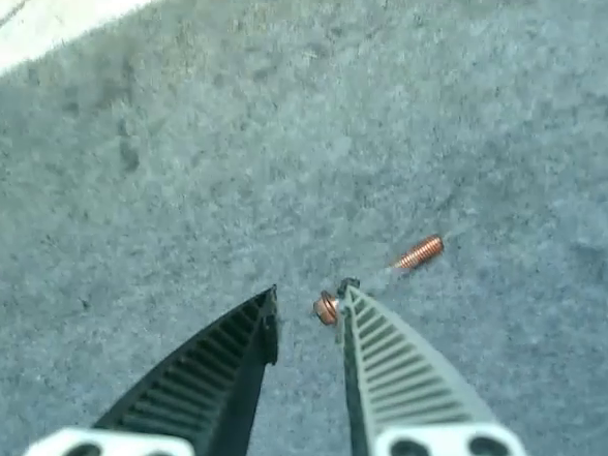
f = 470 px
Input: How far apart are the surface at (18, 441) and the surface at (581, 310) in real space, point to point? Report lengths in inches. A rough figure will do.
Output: approx 13 in
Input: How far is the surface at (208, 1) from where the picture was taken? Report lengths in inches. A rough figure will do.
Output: That's 10 in.
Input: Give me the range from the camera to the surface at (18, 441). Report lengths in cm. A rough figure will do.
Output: The camera is 29 cm from the surface at (18, 441).
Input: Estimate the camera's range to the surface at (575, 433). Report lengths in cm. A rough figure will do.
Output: It's 25 cm away.
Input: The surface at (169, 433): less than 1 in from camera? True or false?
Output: false
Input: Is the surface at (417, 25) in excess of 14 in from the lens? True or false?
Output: false
